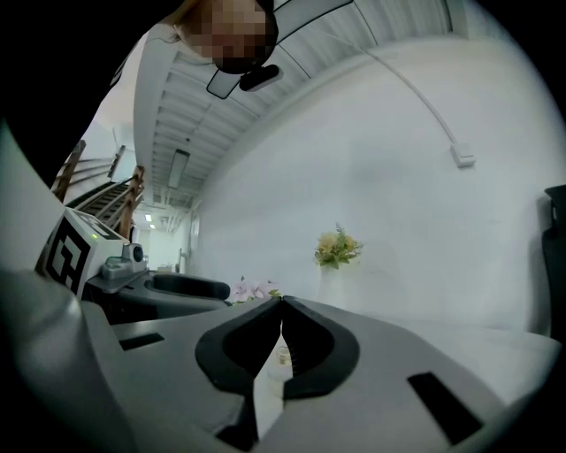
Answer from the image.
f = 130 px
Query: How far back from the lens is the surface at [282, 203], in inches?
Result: 33.1
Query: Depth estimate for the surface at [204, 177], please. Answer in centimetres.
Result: 272.7
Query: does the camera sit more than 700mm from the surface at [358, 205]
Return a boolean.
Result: false
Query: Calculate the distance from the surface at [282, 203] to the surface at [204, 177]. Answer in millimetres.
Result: 2823
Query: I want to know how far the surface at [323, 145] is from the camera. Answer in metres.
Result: 0.674
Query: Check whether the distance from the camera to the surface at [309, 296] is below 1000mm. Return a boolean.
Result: true
